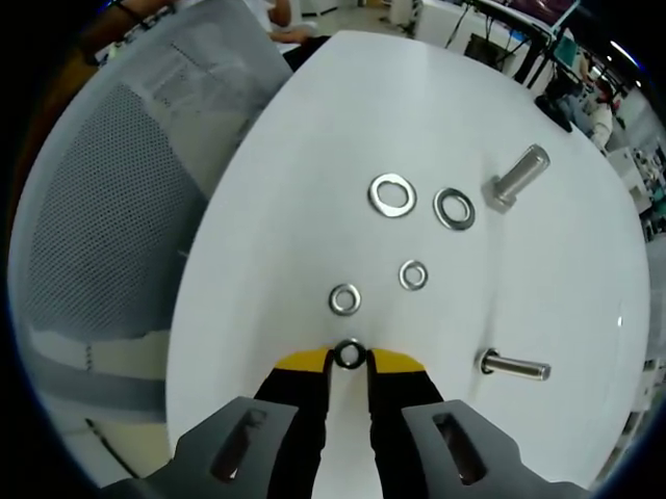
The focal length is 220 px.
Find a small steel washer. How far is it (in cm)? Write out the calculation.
Pixel: (346, 288)
Endpoints: (329, 299), (360, 299)
Apparent span = 360 - 329 = 31 px
True span ≈ 1.9 cm
Depth = focal length × true span / apparent span = 220 × 1.9 / 31 = 13.5 cm
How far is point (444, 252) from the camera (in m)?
0.139
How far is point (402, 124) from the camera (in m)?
0.174
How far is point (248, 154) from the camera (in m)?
0.166
